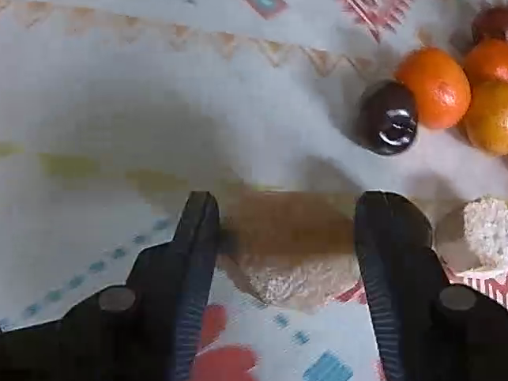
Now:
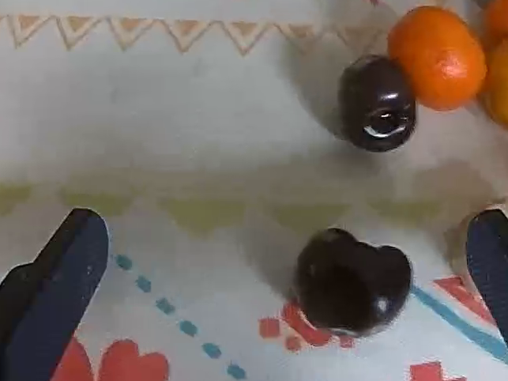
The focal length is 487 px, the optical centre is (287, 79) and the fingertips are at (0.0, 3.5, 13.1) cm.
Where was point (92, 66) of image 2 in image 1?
[145, 62]
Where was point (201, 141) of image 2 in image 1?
[243, 137]
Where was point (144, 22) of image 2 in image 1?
[189, 30]
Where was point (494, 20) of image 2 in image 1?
[473, 64]
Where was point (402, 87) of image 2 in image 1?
[410, 108]
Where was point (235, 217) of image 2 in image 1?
[275, 198]
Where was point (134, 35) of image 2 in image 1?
[182, 40]
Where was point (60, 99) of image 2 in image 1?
[118, 88]
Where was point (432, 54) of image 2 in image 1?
[434, 84]
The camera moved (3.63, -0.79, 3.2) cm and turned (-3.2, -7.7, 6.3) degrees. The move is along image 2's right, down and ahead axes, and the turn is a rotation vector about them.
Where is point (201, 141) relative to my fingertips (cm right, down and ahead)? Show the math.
In image 1: (243, 137)
Lens distortion: small
Without the rotation = (243, 137) rotated by (3.2, 7.7, -6.3) degrees = (314, 110)
Disparity in x = 314 - 201 = 113 px
Pixels from centre = 314 - 287 = 27 px
Depth = (focal length × move right - pixels from centre × move ahead) / disparity = (487 × 3.63 - 27 × 3.2) / 113 = (1767.81 - 86.4) / 113 = 1681.41 / 113 = 14.9 cm
Right of the camera = (x - centre x) × depth / focal length = (201 - 287) × 14.9 / 487 = -2.6 cm
Down from the camera = (y - centre y) × depth / focal length = (141 - 79) × 14.9 / 487 = 1.9 cm
From the fingertips = (right, down, depth) - fingertips = (-2.6, 1.9, 14.9) - (0.0, 3.5, 13.1) = (-2.6, -1.6, 1.8) cm
Would the fingertips close on that exact spot? no
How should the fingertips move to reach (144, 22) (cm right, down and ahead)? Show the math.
In image 1: (189, 30)
Lens distortion: small
Without the rotation = (189, 30) rotated by (3.2, 7.7, -6.3) degrees = (249, 11)
Disparity in x = 249 - 144 = 105 px
Pixels from centre = 249 - 287 = -38 px
Depth = (focal length × move right - pixels from centre × move ahead) / disparity = (487 × 3.63 - (-38) × 3.2) / 105 = (1767.81 - (-121.6)) / 105 = 1889.41 / 105 = 18.0 cm
Right of the camera ≈ -5.5 cm
Down from the camera ≈ -2.2 cm
From the fingertips = (right, down, depth) - fingertips = (-5.5, -2.2, 18.0) - (0.0, 3.5, 13.1) = (-5.5, -5.7, 4.9) cm
Would the fingertips close on that exact spot? no
